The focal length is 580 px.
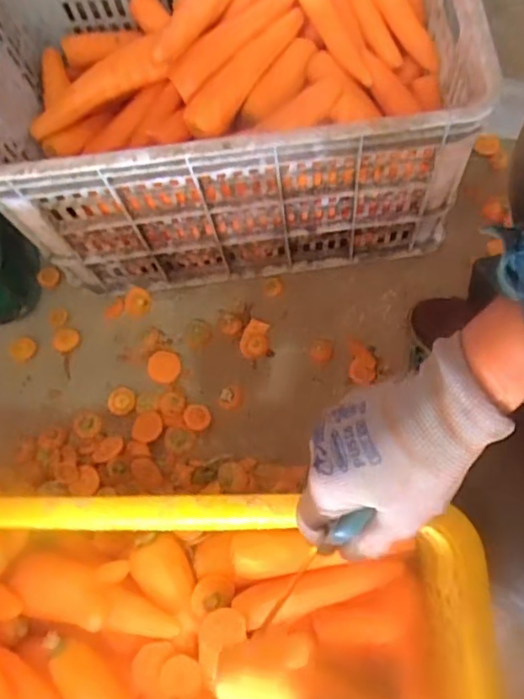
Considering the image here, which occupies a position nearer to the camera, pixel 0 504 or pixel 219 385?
pixel 0 504

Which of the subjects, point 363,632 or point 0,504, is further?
point 363,632

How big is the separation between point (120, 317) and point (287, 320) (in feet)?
0.755

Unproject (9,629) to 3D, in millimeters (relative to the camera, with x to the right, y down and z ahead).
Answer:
(-218, 244, 522)

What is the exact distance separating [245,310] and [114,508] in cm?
41.0

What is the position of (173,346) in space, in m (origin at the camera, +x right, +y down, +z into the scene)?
(-0.117, -0.004, 0.793)

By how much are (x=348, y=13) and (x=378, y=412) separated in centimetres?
58.5

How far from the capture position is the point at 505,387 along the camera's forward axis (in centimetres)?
27.1

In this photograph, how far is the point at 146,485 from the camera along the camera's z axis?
2.262 feet

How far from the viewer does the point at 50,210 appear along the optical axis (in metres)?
0.650

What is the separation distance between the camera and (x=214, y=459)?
0.713m

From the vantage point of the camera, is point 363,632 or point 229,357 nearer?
point 363,632

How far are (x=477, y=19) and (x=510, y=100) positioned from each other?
24.3cm

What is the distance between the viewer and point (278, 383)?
0.735 meters

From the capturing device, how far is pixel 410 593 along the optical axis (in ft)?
1.660

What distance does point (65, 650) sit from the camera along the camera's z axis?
49.7 centimetres

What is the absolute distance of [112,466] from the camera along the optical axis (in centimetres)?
72.0

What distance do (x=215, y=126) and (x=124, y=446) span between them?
15.82 inches

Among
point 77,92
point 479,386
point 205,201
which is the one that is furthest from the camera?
point 77,92

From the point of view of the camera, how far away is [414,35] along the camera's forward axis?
2.242 feet

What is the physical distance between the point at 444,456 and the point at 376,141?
372 mm

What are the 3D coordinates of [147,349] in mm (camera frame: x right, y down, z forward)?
(-152, 1, 798)

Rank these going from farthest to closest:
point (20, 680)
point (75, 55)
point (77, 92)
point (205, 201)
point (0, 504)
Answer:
point (75, 55)
point (77, 92)
point (205, 201)
point (20, 680)
point (0, 504)
